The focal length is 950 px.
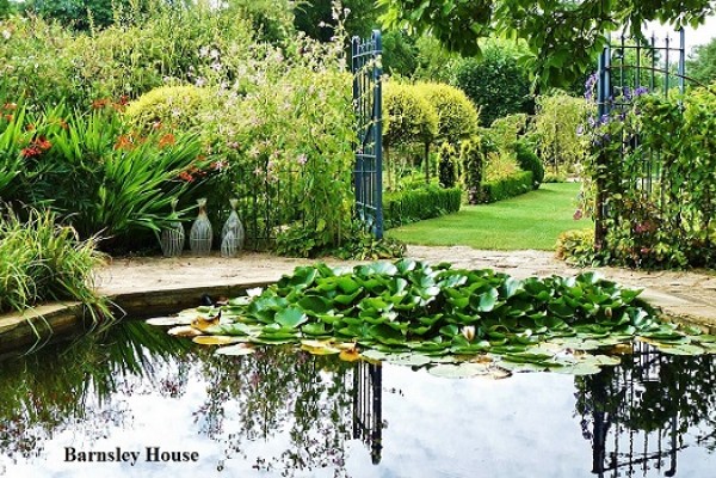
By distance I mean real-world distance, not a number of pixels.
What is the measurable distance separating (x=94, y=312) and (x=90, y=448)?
75.0 inches

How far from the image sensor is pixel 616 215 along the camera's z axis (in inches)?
267

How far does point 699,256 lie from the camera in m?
6.71

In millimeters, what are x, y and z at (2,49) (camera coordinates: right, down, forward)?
(-3191, -1700, 8555)

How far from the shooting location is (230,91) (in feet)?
25.2

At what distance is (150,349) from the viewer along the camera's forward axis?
4.39 m

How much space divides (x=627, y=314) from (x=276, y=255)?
11.4ft

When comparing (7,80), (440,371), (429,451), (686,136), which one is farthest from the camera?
(7,80)

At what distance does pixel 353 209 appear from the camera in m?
7.77

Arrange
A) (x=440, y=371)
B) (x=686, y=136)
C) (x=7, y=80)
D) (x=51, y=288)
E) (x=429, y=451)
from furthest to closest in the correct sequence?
(x=7, y=80), (x=686, y=136), (x=51, y=288), (x=440, y=371), (x=429, y=451)

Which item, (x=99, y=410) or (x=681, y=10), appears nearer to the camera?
(x=99, y=410)

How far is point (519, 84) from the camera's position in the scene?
2125cm

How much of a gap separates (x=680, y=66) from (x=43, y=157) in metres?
4.62

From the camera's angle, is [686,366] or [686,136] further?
[686,136]

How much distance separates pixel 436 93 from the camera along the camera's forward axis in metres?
12.8

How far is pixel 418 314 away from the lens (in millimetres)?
4445

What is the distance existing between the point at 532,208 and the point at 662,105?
557 cm

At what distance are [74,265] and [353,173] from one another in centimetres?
363

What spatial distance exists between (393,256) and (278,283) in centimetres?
230

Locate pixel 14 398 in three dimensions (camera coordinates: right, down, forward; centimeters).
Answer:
(-131, 61, 364)

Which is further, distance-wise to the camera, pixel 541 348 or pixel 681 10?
pixel 681 10

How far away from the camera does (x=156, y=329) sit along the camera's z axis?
15.6ft

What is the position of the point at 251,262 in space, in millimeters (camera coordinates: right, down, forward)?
(-791, 172, 7051)
